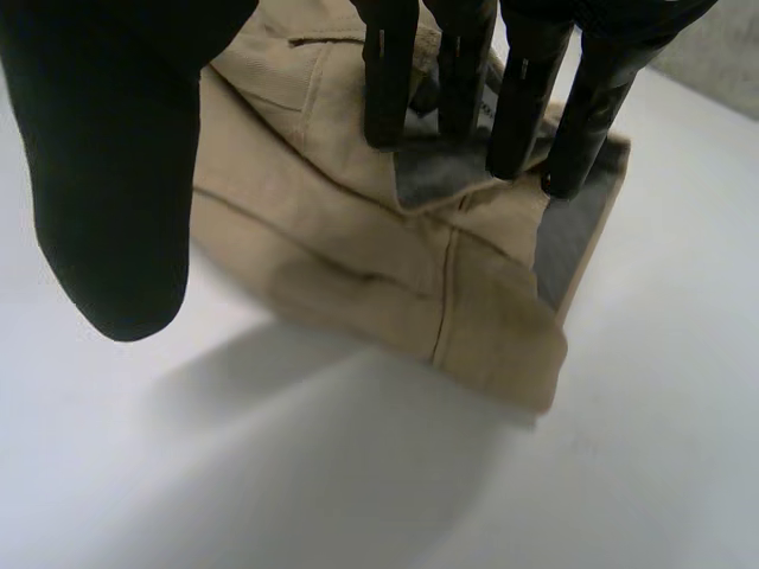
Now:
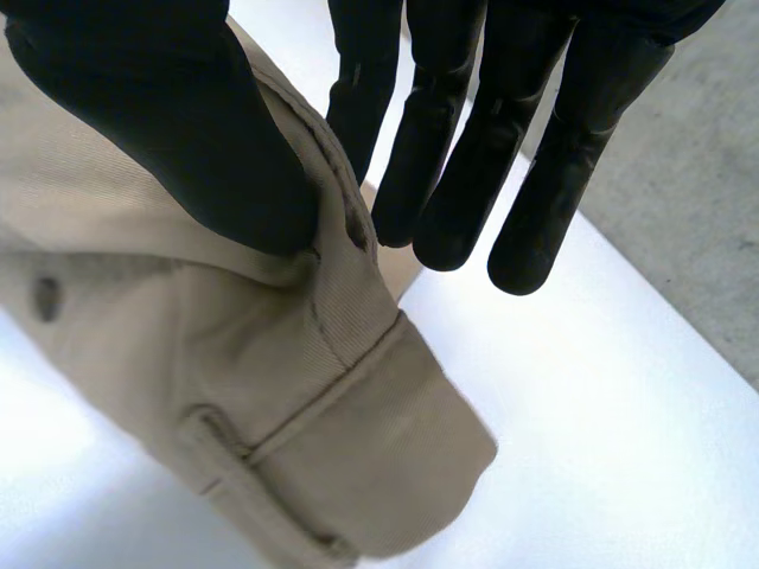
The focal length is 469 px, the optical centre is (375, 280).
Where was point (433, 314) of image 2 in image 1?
[645, 217]
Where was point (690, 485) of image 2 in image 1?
out of view
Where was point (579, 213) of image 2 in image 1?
[749, 119]
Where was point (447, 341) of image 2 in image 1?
[677, 242]
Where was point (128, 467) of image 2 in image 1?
[368, 392]
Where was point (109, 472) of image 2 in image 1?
[348, 399]
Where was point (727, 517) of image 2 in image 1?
out of view
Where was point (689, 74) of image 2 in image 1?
out of view
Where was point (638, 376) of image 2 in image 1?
out of view
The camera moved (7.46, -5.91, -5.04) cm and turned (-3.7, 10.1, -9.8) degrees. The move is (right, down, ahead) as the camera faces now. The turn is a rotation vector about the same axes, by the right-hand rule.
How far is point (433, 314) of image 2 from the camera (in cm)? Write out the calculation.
In image 1: (645, 217)
Lens distortion: small
With the camera's turn undone = (645, 217) rotated by (3.7, -10.1, 9.8) degrees = (554, 229)
Disparity in x = 554 - 433 = 121 px
Pixels from centre = 554 - 375 = 179 px
Depth = (focal length * move right - pixels from centre * move ahead) / disparity = (469 * 7.46 - 179 * (-5.04)) / 121 = (3498.74 - (-902.16)) / 121 = 4400.9 / 121 = 36.4 cm
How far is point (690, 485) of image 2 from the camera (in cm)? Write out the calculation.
In image 1: out of view, so can't triangulate
Depth by eye ≈ 38.5 cm
